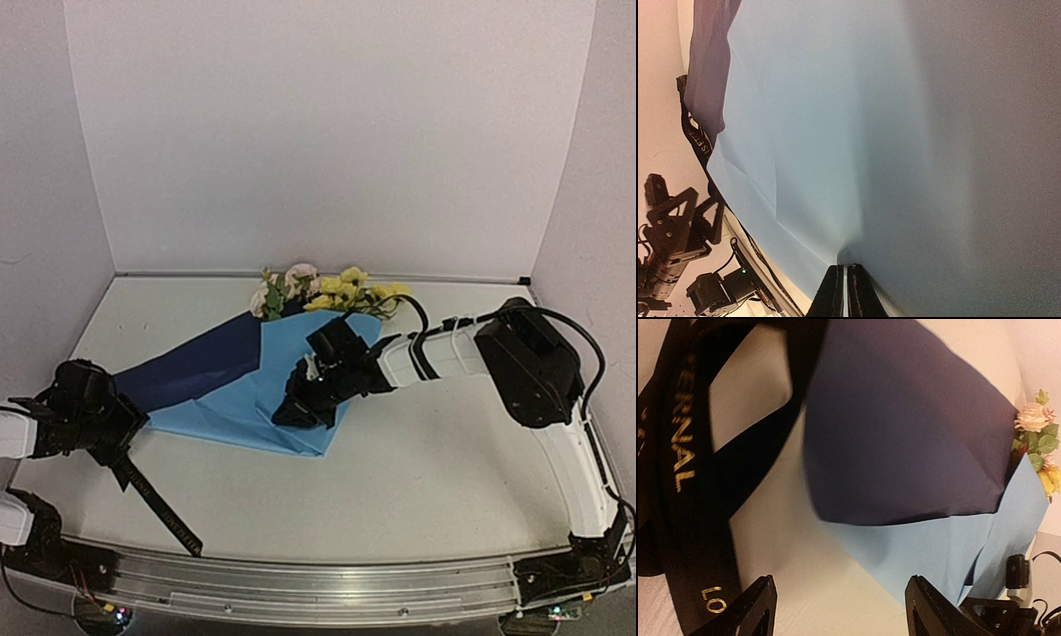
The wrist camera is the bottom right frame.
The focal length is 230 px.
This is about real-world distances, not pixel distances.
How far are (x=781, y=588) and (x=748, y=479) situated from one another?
0.060 m

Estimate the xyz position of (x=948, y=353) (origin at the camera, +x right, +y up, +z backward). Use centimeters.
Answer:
(9.7, 11.1, -17.2)

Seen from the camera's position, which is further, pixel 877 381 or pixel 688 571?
pixel 877 381

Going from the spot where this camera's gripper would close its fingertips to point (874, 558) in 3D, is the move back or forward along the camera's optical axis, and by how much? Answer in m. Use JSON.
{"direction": "forward", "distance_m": 0.046}

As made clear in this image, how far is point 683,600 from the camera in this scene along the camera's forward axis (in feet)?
0.234

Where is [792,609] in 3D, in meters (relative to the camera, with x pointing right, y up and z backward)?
(-0.029, -0.077, -0.110)

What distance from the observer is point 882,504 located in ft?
0.451

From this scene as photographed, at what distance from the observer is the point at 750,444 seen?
0.090 meters

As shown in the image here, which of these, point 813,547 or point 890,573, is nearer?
point 813,547

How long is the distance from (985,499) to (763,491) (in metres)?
0.250

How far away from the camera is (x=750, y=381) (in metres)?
0.088

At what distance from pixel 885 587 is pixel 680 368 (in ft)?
0.583

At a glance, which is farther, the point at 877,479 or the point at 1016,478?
the point at 1016,478

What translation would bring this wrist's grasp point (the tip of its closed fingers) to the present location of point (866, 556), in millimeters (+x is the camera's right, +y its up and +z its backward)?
(14, -1, -42)

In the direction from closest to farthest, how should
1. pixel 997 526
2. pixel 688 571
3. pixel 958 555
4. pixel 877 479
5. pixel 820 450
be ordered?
pixel 688 571 → pixel 820 450 → pixel 877 479 → pixel 958 555 → pixel 997 526

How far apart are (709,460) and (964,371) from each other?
228 mm

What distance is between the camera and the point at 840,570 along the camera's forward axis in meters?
0.125

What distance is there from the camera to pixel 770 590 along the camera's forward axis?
8.8 centimetres

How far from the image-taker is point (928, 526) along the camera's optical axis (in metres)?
0.170

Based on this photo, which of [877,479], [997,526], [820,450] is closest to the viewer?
[820,450]

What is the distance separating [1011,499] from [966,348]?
8.97 inches

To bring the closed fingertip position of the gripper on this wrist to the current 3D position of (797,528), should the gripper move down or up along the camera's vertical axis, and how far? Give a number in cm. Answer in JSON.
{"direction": "up", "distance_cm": 2.5}

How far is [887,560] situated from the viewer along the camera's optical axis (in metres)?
0.147

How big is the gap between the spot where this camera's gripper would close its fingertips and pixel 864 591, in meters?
0.055

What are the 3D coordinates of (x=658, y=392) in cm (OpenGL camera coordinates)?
(-7.0, 3.1, -6.0)

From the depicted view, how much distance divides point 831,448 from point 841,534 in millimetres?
48

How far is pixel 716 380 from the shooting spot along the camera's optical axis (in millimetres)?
79
